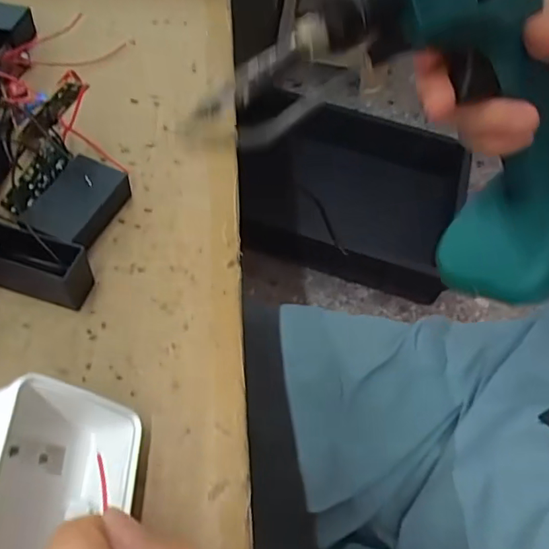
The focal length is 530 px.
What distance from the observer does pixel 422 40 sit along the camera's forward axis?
0.20 metres

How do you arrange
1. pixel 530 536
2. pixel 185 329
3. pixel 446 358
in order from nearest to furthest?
pixel 185 329
pixel 530 536
pixel 446 358

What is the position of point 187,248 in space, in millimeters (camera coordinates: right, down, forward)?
(-43, -13, 259)

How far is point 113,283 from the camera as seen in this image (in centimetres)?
24.7

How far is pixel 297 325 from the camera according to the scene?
45.5 centimetres

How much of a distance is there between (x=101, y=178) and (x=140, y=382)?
102 mm

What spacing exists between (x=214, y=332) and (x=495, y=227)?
0.507ft

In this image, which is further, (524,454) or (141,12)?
(141,12)

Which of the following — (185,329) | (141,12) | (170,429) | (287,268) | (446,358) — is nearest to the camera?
(170,429)

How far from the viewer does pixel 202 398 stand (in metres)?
0.22

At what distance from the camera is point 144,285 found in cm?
24.7

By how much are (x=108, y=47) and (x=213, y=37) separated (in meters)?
0.07

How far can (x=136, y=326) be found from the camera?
235 millimetres

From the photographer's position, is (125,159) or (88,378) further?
(125,159)

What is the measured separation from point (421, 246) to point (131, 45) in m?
0.82

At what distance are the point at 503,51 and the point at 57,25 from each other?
0.28 meters

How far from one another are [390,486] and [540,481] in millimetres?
133

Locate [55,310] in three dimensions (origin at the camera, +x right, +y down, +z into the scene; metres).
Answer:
(-0.098, 0.016, 0.235)

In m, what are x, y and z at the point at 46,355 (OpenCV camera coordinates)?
(-0.097, 0.034, 0.225)

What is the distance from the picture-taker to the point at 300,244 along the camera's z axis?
3.564 feet

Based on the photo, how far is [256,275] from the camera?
3.768 ft

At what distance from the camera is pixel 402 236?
3.456ft

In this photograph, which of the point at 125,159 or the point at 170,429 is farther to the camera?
the point at 125,159
